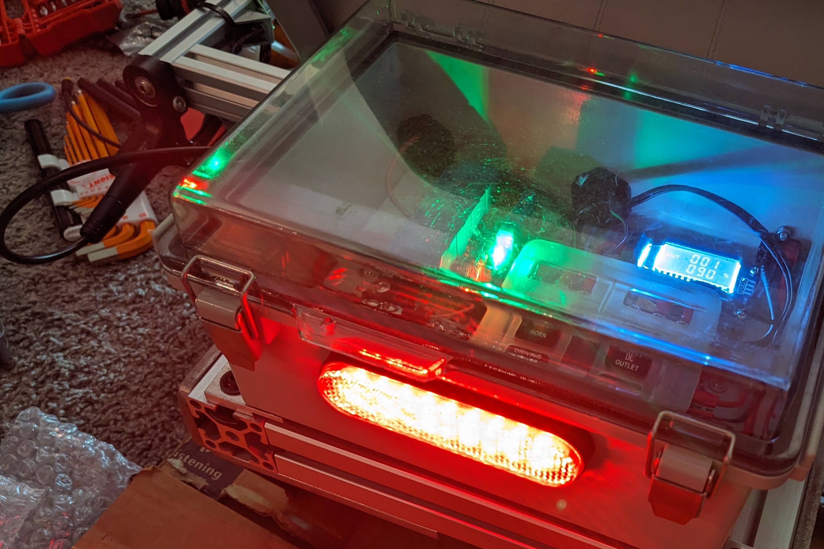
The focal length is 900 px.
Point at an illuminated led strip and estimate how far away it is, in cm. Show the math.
Pixel: (451, 426)
Endpoints: (318, 379), (580, 470)
Size in the image = sqrt((580 - 318)^2 + (470 - 379)^2) = 277 px
Actual size ≈ 14.5 cm
Distance from the camera = focal length * actual size / size in the image = 900 * 14.5 / 277 = 47.1 cm
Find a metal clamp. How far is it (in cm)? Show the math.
Pixel: (226, 309)
Endpoints: (201, 255), (252, 367)
Size in the image = sqrt((252 - 201)^2 + (367 - 255)^2) = 123 px
Actual size ≈ 6.3 cm
Distance from the camera = focal length * actual size / size in the image = 900 * 6.3 / 123 = 46.1 cm
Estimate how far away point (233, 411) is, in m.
0.552
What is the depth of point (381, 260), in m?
0.455
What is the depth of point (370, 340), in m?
0.451
